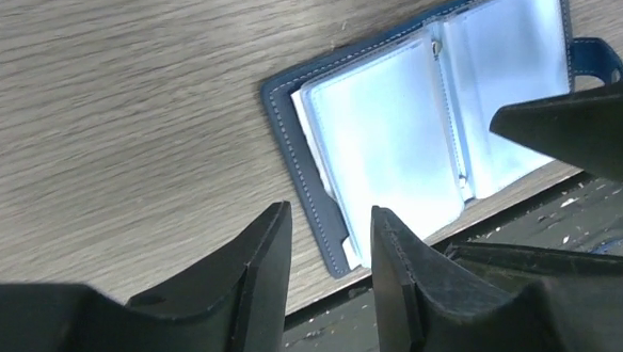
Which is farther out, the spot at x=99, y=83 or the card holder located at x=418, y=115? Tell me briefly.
Probably the card holder located at x=418, y=115.
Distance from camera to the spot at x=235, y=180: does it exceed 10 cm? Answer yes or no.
yes
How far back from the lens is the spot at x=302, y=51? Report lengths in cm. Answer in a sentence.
I'd say 17.9 cm.
